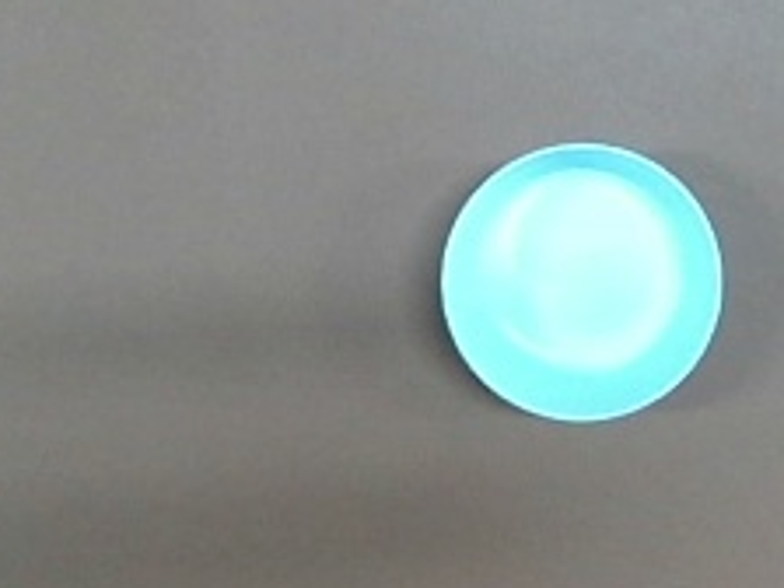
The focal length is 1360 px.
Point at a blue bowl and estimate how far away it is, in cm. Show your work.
Pixel: (582, 281)
Edges: (439, 283), (722, 283)
Apparent size = 722 - 439 = 283 px
Physical size: about 12.2 cm
Distance = focal length * physical size / apparent size = 1360 * 12.2 / 283 = 58.6 cm
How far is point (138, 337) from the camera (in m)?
0.617
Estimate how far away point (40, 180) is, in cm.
60.5
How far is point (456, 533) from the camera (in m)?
0.634
